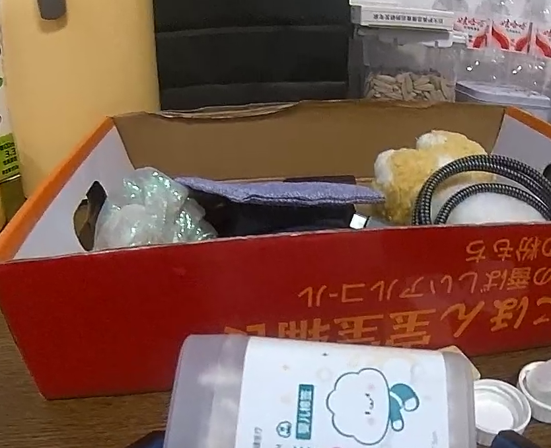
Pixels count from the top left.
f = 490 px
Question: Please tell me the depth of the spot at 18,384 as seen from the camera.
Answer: 8.1 in

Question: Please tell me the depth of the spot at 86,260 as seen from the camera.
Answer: 6.4 in

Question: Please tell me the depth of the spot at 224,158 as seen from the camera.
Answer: 15.3 in

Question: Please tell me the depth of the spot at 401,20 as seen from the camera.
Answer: 17.7 in

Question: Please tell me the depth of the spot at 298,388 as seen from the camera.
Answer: 4.9 in

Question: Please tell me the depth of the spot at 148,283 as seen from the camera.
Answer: 6.7 in

